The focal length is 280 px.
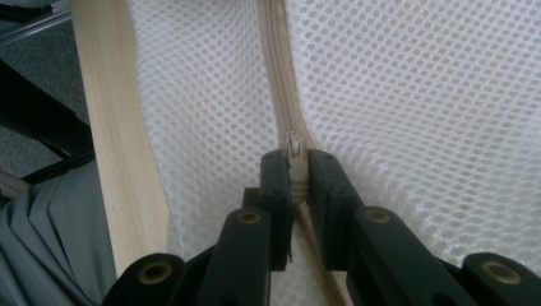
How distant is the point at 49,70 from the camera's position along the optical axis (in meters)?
0.941

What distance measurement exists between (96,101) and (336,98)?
0.131 m

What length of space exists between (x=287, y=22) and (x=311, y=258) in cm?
10.3

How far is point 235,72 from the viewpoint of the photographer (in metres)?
0.135

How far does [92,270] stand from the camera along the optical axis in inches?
7.63

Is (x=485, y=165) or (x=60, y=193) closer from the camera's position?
(x=485, y=165)

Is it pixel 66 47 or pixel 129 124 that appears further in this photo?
pixel 66 47

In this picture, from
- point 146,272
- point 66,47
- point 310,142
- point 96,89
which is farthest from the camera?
point 66,47

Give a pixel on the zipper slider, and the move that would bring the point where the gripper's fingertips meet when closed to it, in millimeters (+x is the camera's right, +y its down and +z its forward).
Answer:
(291, 148), offset (-1, -8, -14)

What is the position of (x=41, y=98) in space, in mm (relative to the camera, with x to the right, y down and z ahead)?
(-227, -54, 274)

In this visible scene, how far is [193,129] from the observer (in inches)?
5.02

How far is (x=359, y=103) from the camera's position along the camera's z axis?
0.130 m

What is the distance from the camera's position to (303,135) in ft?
0.339

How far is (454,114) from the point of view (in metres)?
0.125

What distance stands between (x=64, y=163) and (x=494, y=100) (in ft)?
1.279

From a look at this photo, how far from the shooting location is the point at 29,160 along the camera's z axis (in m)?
0.875

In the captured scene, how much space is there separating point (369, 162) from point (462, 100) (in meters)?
0.056

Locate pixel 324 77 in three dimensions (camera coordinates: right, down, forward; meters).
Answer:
(0.025, -0.035, 0.129)
